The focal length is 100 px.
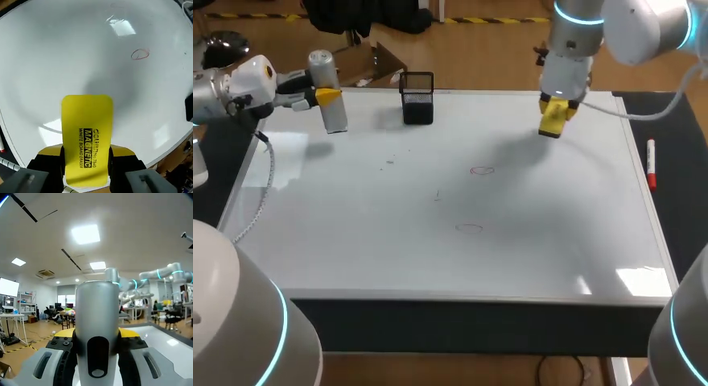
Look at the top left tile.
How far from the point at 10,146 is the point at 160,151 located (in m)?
0.382

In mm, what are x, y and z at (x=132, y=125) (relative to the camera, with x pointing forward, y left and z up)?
(195, -73, -57)

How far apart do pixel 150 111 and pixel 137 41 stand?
158mm

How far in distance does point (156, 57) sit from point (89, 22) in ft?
0.563

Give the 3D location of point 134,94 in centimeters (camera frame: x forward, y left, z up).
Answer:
(19.6, -7.5, 0.4)

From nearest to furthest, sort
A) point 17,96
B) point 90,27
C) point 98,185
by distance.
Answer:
point 98,185 → point 17,96 → point 90,27

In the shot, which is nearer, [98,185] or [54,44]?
[98,185]

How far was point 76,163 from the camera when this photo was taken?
82 millimetres

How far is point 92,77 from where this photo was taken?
0.186 metres

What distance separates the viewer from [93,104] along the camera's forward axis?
0.286 ft

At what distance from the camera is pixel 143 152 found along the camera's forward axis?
200 millimetres

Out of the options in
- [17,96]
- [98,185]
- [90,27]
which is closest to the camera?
[98,185]

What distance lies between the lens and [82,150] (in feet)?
0.274

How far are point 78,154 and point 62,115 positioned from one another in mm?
38

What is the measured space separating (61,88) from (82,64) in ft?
0.193

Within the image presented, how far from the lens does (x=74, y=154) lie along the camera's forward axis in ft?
0.270

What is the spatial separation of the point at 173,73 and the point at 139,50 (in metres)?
0.116

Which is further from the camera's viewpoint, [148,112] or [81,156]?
[148,112]

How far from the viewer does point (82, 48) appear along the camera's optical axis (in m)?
0.184

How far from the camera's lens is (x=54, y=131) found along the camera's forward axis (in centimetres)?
17.5

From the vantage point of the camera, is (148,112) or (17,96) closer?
(17,96)

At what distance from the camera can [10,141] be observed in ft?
0.524

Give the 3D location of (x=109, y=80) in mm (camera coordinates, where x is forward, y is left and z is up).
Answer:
(190, -25, 30)
